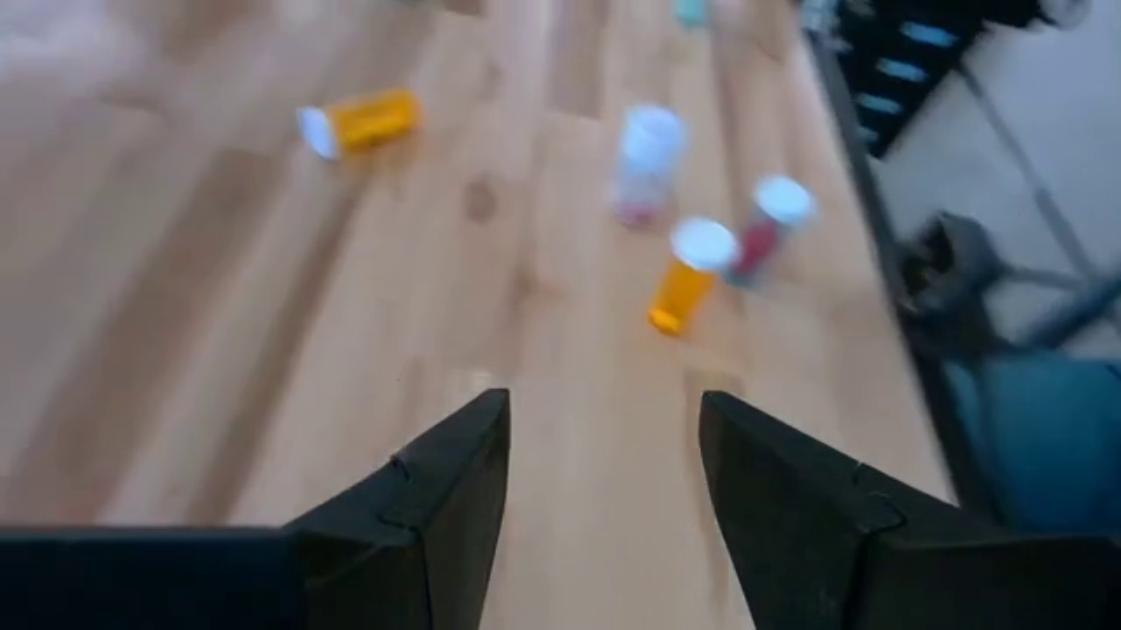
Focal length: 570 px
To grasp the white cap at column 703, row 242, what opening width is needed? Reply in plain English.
A grasp on the white cap at column 703, row 242 requires a jaw opening of about 1.2 in.
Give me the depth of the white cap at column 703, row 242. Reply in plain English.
Measured from the camera, the white cap at column 703, row 242 is 10.1 in away.
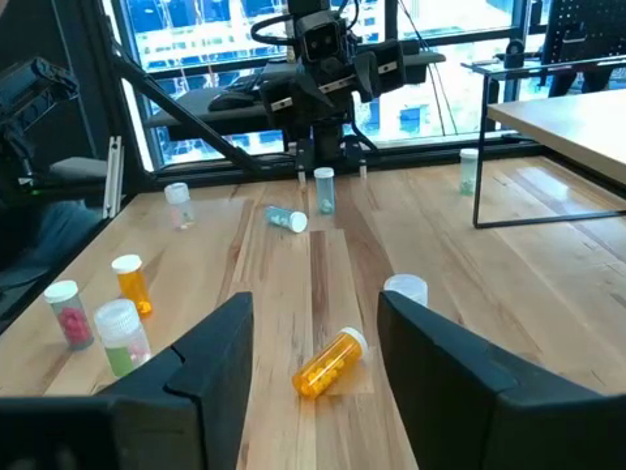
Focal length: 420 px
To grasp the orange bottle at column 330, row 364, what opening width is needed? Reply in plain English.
A grasp on the orange bottle at column 330, row 364 requires a jaw opening of about 0.9 in.
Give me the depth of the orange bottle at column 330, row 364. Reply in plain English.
Measured from the camera, the orange bottle at column 330, row 364 is 12.5 in away.
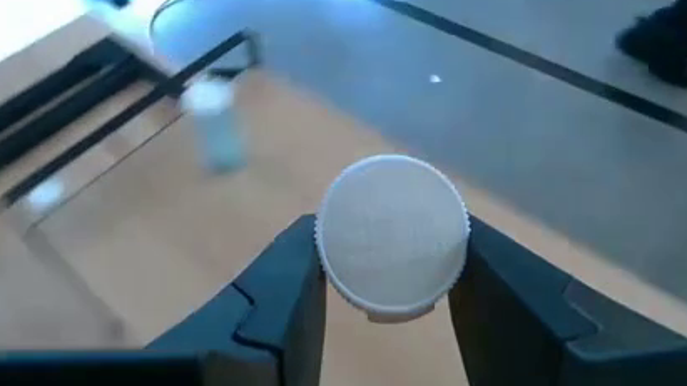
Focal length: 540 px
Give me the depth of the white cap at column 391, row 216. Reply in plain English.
Measured from the camera, the white cap at column 391, row 216 is 3.5 in away.
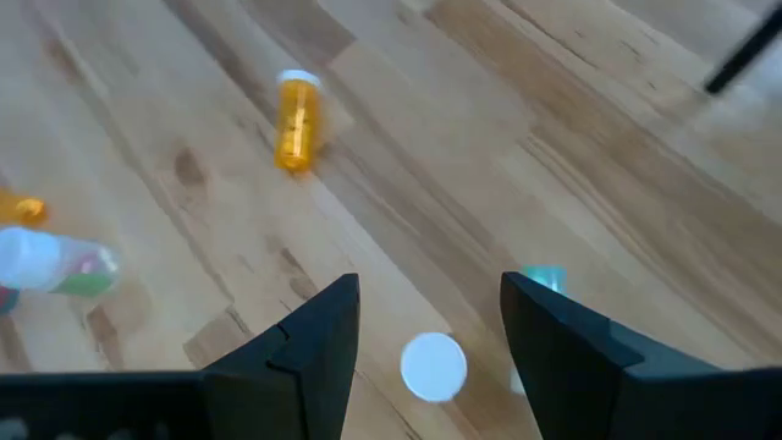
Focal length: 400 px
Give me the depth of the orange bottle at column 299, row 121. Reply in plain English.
Measured from the camera, the orange bottle at column 299, row 121 is 10.2 in away.
